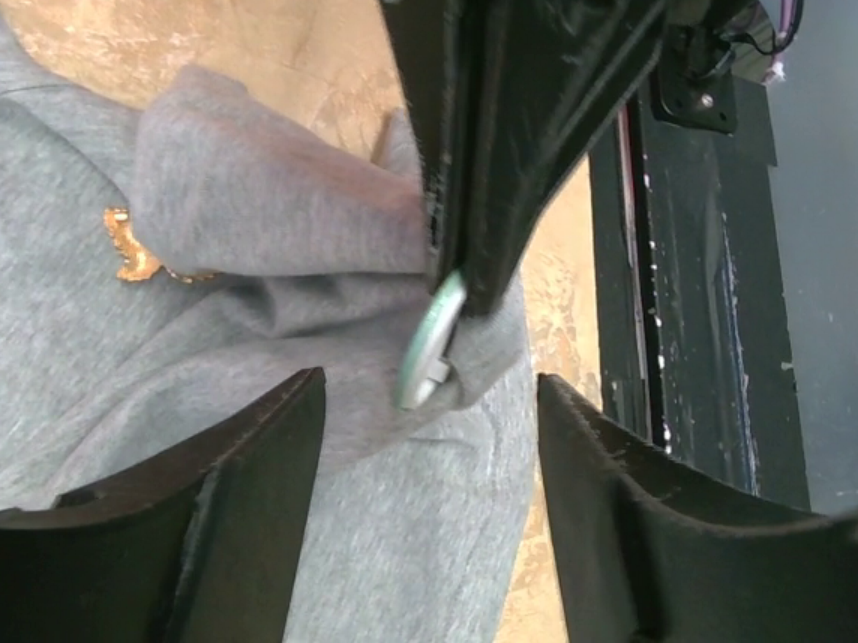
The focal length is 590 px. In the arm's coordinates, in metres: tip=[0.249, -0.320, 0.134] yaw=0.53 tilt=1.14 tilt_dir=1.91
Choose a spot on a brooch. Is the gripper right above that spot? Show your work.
Brooch: at (129, 252)
Going straight down, the gripper lands at: (428, 384)
Gap right in the image ≈ -0.086 m
Gap up in the image ≈ 0.059 m
Image right, in the arm's axes = (cos(yaw), sin(yaw)) = (cos(0.53), sin(0.53)) = (0.863, 0.506)
Image up, in the arm's axes = (-sin(yaw), cos(yaw)) = (-0.506, 0.863)
Move = gap right × image right + gap up × image up = -0.086 × (0.863, 0.506) + 0.059 × (-0.506, 0.863) = (-0.104, 0.007) m
Target = tip + move = (0.249, -0.320) + (-0.104, 0.007) = (0.145, -0.313) m
Length of the move = √((-0.104)² + 0.007²) = 0.104 m
Lined up (within 0.02 m)? 0.104 ≥ 0.02, so no
